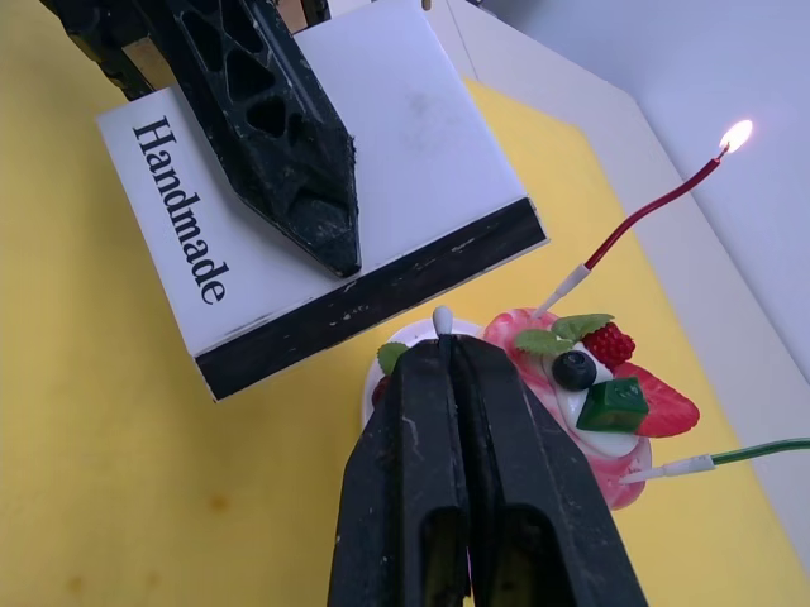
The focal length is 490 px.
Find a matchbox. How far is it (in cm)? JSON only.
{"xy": [405, 165], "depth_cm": 11.3}
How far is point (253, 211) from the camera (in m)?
0.111
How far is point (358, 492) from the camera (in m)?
0.064
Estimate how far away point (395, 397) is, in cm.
7.8
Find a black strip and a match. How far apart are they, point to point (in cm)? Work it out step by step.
Black strip: at (381, 297), depth: about 11.0 cm
Match: at (443, 321), depth: about 11.0 cm
Gap across the image: about 1.5 cm
Depth gap = 11.0 - 11.0 = 0.0 cm
Distance = sqrt(gap across the image^2 + depth gap^2) = sqrt(1.5^2 + 0.0^2) = 1.5 cm
